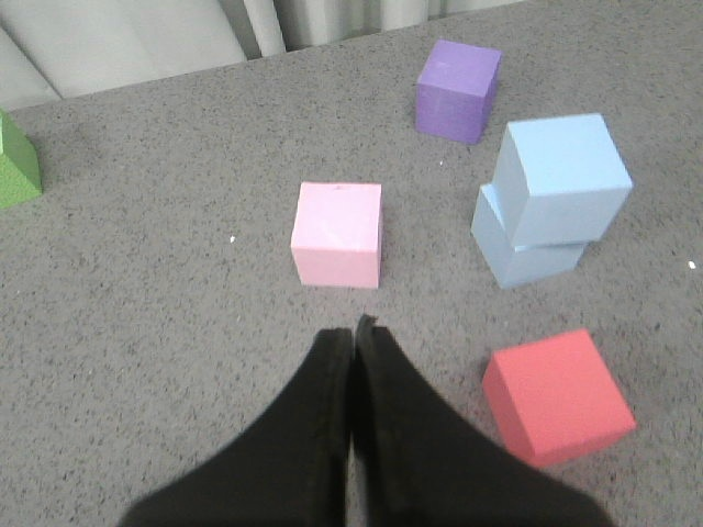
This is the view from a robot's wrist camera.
point (457, 253) to point (622, 370) dist (cm): 14.2
point (226, 338) range from camera (cm): 41.0
viewer distance to point (49, 405) (cm): 39.1
distance from camera to point (22, 404) (cm): 39.3
point (302, 374)-to-point (622, 370) depth gap (cm): 28.1
point (457, 253) depth (from camera) (cm): 43.5
point (492, 502) range from camera (cm): 5.9
